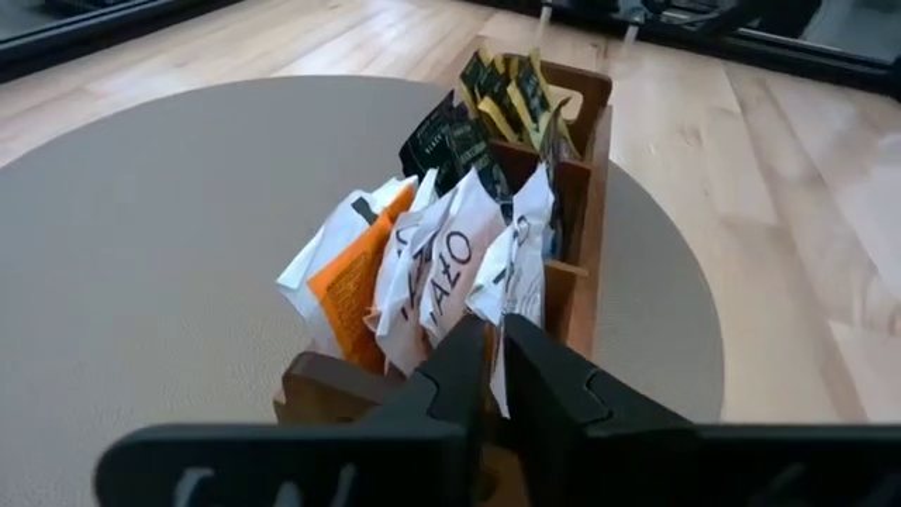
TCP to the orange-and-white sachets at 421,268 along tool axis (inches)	0.6
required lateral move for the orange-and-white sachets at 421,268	left
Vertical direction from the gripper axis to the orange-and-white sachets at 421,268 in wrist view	up
